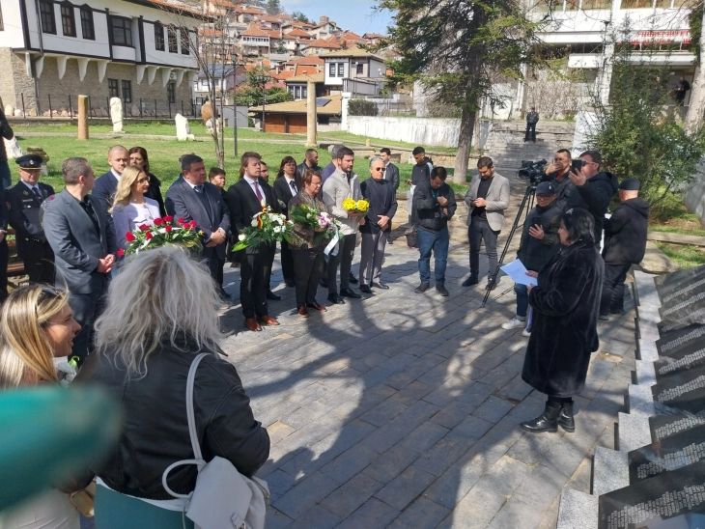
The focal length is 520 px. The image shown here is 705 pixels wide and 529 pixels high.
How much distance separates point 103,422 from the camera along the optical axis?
1.78m

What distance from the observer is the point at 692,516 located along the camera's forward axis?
283 cm

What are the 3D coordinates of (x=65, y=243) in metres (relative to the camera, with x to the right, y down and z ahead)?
(-2.42, -0.17, 4.39)

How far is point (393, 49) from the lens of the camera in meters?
17.5

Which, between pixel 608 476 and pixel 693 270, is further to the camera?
pixel 693 270

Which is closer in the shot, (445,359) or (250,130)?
(445,359)

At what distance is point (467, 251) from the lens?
33.8 ft

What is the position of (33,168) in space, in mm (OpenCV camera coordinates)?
(-3463, -1043, 5660)

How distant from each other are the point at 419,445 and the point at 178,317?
2774 mm

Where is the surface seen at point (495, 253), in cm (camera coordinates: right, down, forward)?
(215, -17, 782)

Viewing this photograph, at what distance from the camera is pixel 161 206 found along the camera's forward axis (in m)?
6.69

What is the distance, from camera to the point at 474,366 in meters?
5.47

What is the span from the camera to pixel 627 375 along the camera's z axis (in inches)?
210

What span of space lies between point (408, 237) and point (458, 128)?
2153 centimetres

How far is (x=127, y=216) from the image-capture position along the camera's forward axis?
16.9 feet

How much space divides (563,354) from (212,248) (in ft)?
13.0

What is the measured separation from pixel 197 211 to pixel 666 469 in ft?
15.8

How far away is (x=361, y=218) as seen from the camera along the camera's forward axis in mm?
7191

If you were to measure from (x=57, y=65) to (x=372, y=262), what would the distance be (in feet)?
111

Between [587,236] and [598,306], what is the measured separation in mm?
544

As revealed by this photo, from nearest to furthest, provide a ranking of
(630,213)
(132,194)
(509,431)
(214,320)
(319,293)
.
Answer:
(214,320)
(509,431)
(132,194)
(630,213)
(319,293)

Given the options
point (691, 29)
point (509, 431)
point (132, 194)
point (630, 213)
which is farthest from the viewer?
point (691, 29)

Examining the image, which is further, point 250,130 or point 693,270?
point 250,130
